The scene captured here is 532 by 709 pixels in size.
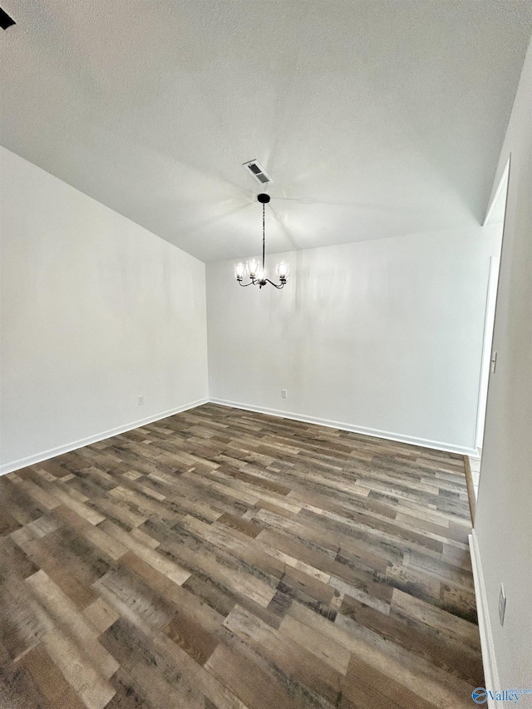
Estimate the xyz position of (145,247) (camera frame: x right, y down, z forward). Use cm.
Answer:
(-176, -157, 392)

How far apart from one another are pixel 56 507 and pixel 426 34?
154 inches

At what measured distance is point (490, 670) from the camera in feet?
3.61

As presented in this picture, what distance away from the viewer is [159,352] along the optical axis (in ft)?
13.9

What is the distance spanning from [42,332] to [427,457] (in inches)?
177

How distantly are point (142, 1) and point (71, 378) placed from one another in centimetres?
327

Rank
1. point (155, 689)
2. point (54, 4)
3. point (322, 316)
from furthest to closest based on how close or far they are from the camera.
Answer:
point (322, 316) → point (54, 4) → point (155, 689)

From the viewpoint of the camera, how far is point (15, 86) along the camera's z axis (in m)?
2.01

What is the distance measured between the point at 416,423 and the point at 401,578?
6.84 feet

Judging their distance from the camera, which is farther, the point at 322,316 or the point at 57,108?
the point at 322,316

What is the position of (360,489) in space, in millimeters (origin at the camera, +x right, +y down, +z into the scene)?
(863, 1231, 2449)

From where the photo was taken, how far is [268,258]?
170 inches

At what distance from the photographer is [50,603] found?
1431 millimetres

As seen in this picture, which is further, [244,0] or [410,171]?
[410,171]

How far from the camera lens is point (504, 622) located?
1014mm

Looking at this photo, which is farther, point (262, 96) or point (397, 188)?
point (397, 188)

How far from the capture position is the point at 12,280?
2697mm

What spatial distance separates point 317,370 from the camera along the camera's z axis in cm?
396

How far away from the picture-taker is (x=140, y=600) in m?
1.44

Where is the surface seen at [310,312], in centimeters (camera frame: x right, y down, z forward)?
(66, -61, 395)

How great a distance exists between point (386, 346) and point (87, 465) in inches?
146

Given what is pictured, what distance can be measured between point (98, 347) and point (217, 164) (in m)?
2.58

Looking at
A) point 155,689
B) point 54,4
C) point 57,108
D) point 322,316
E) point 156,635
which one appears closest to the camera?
point 155,689
